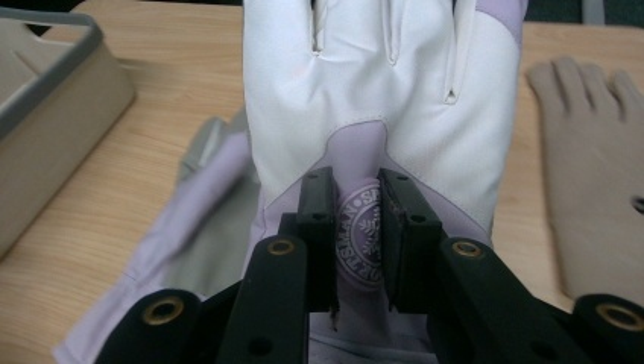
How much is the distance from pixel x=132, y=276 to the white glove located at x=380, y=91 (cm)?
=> about 25.0 centimetres
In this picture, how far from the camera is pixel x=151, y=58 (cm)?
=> about 43.6 centimetres
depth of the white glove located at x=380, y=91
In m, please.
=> about 0.101 metres
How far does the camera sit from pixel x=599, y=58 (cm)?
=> about 34.0 centimetres
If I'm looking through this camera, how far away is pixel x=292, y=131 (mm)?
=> about 108 millimetres
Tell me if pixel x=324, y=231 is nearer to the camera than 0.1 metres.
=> yes
